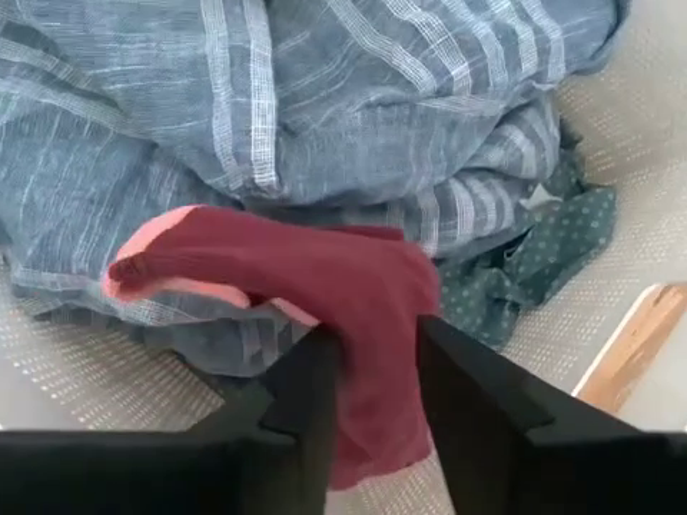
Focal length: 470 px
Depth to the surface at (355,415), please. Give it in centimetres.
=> 10.9cm
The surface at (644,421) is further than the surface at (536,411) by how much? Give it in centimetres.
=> 11.9cm
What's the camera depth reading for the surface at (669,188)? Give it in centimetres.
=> 25.1cm
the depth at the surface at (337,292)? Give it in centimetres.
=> 9.9cm
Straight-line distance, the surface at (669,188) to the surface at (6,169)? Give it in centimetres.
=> 31.2cm
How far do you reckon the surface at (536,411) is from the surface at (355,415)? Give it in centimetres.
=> 5.4cm
